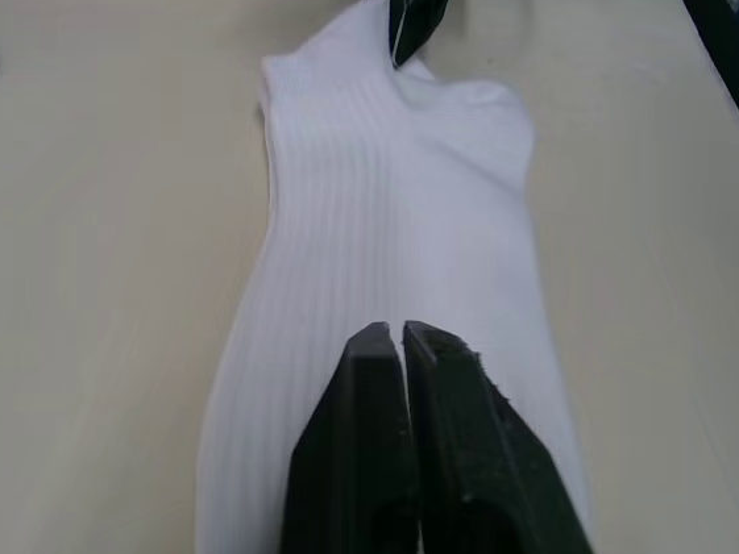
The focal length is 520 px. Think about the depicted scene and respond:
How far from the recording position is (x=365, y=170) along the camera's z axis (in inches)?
6.54

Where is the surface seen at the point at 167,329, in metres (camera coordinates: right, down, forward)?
(-0.057, 0.015, 0.144)

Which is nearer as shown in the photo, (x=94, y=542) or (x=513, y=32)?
(x=94, y=542)

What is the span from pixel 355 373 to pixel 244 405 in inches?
1.88

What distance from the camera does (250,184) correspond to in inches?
7.36

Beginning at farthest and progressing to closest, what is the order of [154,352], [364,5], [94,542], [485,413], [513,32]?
[513,32]
[364,5]
[154,352]
[94,542]
[485,413]

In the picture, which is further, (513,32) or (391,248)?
(513,32)

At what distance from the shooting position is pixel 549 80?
245 millimetres

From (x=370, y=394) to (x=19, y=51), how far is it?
0.273 m

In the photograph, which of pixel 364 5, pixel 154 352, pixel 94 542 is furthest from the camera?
pixel 364 5

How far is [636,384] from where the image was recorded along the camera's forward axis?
140mm

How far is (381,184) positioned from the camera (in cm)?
16.2

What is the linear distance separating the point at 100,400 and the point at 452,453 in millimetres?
107

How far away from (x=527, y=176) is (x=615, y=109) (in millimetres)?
76

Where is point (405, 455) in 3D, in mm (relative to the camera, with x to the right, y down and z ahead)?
(4, 21, 61)

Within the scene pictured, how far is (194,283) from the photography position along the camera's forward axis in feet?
0.508

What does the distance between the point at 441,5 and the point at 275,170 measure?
99 mm

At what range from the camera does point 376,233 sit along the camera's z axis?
14.9cm

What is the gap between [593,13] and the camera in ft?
0.974

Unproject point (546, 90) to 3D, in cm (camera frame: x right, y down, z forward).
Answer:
(7.9, -8.4, 23.9)

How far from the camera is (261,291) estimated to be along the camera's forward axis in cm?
13.8

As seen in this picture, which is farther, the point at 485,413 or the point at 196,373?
the point at 196,373

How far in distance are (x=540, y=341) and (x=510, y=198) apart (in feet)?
0.180
